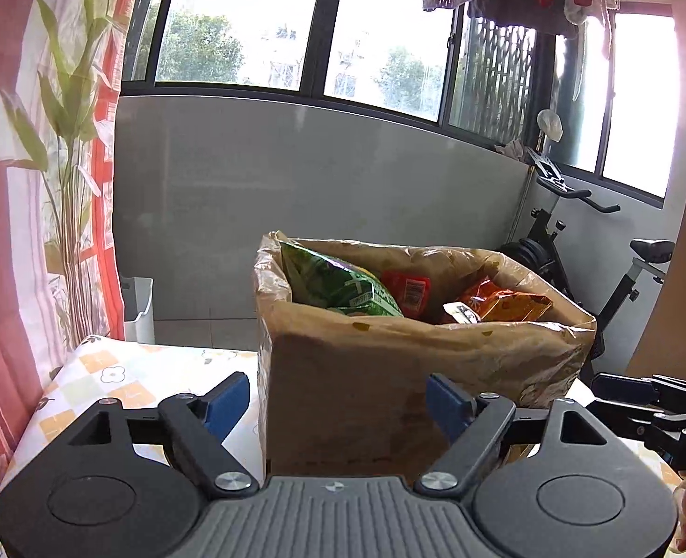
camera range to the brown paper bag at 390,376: 0.227 meters
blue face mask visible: nope
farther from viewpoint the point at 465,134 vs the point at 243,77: the point at 465,134
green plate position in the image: can't see any green plate
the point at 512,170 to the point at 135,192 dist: 1.987 meters
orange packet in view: yep
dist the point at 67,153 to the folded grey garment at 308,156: not in this picture
